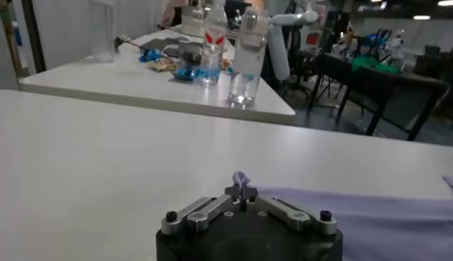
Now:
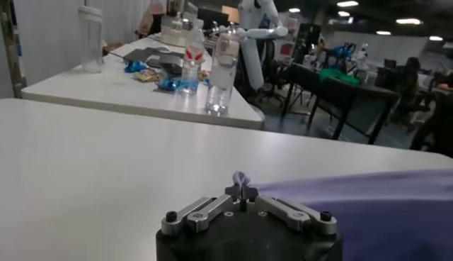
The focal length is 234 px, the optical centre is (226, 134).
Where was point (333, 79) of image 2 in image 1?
[367, 69]
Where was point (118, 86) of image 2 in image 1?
[130, 76]
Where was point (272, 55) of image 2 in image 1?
[297, 45]
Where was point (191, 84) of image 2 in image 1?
[212, 73]
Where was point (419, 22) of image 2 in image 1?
out of view
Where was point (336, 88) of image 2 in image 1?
[371, 78]
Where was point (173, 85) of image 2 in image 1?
[192, 74]
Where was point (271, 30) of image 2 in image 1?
[299, 16]
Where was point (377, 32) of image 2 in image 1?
[414, 17]
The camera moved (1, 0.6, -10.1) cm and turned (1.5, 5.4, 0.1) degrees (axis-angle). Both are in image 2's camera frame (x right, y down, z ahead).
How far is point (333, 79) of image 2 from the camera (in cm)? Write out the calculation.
Match in image 1: (367, 69)
Lens distortion: small
Corrected for the turn = (367, 69) rotated by (-1.5, -5.4, -0.1) degrees = (338, 78)
Shift in x = 338 - 333 = 5 px, too small to triangulate
Depth ≈ 235.3 cm
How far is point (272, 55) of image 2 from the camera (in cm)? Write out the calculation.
Match in image 1: (297, 45)
Lens distortion: small
Corrected for the turn = (297, 45) rotated by (-1.5, -5.4, -0.1) degrees = (273, 54)
Shift in x = 273 - 272 = 1 px, too small to triangulate
Depth ≈ 379.7 cm
